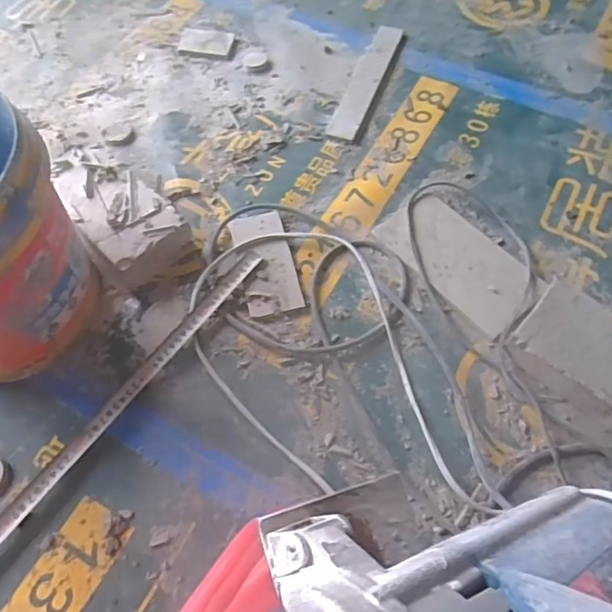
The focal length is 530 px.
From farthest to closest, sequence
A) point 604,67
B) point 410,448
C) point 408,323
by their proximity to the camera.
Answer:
point 604,67 → point 408,323 → point 410,448

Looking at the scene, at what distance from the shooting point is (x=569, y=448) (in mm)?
559

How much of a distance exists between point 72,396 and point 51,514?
12.5 centimetres

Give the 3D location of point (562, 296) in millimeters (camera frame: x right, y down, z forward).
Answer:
(292, -11, 607)

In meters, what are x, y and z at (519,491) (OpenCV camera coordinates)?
(0.218, 0.190, 0.545)

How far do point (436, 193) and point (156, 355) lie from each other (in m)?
0.428

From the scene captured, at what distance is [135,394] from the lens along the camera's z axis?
592 mm

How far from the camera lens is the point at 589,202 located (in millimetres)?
714

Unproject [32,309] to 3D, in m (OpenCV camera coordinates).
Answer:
(-0.277, 0.004, 0.542)

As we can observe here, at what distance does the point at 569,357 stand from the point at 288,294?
32.0 centimetres

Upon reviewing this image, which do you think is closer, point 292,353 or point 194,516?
point 194,516

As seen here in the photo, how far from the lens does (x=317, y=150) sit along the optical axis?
2.552 feet

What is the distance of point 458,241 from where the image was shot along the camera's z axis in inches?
26.80

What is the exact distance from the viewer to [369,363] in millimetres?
617

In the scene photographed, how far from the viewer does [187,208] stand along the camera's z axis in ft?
2.393

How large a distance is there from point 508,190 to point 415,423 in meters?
0.363

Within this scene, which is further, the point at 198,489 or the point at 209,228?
the point at 209,228

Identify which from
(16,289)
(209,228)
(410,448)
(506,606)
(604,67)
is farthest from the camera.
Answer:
(604,67)

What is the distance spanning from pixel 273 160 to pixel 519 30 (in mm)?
479

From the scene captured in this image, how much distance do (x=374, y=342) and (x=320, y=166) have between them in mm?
284

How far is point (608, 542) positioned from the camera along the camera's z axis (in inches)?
10.11

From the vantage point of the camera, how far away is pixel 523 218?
2.334ft
